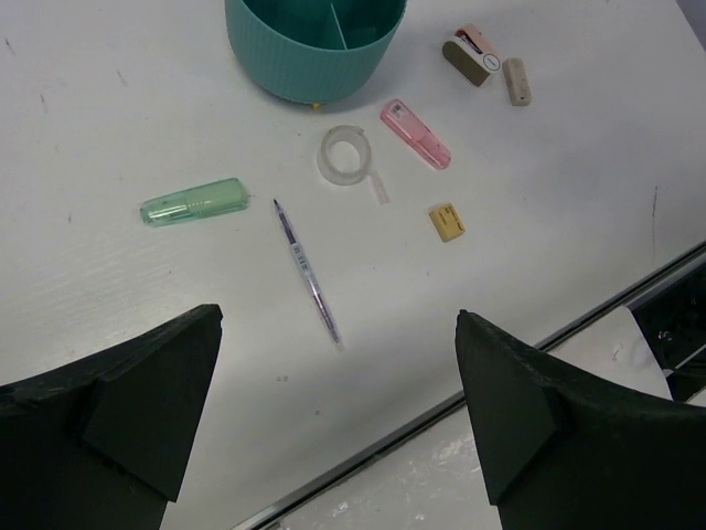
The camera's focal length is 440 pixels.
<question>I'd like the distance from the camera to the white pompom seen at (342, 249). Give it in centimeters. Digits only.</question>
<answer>no white pompom visible</answer>
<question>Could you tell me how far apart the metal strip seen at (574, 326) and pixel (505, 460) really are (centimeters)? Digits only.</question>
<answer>39.8</answer>
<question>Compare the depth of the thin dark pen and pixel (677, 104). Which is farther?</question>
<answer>pixel (677, 104)</answer>
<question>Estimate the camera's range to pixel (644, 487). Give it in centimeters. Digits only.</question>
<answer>5.6</answer>
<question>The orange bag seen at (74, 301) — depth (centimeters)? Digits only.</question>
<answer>not visible</answer>
